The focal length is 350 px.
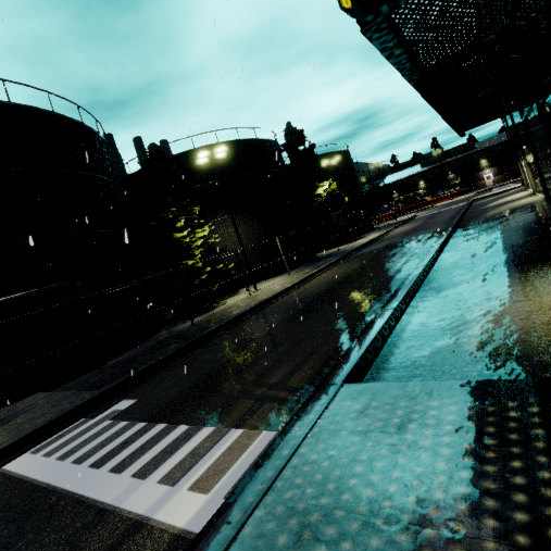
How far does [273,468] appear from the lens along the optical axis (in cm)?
438

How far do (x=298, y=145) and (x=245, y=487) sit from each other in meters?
42.9

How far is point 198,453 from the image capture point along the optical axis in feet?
19.1

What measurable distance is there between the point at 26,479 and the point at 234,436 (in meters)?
4.40

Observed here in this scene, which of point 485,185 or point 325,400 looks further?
point 485,185

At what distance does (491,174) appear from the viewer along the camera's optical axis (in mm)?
74797

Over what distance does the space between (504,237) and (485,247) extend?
80 cm

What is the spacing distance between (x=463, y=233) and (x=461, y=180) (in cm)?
6298

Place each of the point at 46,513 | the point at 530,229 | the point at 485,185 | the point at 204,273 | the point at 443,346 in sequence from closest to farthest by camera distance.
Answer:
the point at 46,513
the point at 443,346
the point at 530,229
the point at 204,273
the point at 485,185

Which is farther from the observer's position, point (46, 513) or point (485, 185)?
point (485, 185)

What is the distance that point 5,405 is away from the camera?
1259 cm

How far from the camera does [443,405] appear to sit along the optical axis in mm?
4668

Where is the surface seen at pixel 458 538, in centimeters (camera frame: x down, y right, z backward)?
(203, 140, -294)

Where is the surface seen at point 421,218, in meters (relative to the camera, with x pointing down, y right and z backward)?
(-7.22, 18.13, -44.76)

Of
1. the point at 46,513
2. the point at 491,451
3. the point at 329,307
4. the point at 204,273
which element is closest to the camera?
the point at 491,451

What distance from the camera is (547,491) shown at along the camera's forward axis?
312 centimetres

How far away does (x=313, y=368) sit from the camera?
7.84m

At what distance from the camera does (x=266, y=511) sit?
378cm

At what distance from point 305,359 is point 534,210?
18757 millimetres

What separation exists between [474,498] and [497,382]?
2.04 meters

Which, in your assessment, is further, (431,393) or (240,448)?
(240,448)

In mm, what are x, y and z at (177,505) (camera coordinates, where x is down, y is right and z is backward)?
(3012, -1305, -4694)

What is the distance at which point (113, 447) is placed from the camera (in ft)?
22.9
